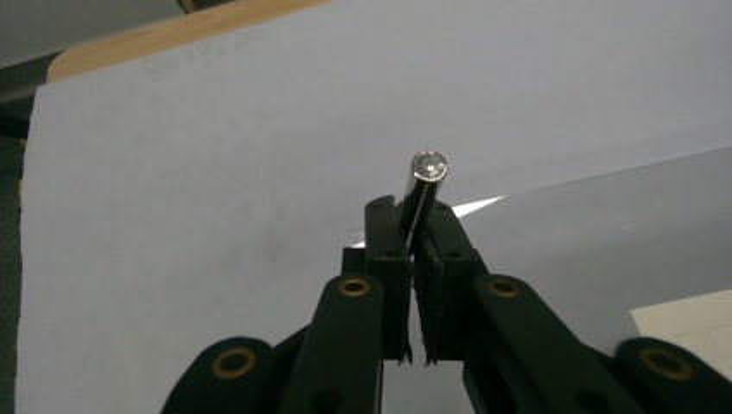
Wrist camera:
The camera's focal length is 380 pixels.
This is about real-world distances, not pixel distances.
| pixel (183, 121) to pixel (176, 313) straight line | 12 centimeters |
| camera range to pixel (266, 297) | 18 centimeters |
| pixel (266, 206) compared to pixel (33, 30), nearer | pixel (266, 206) |
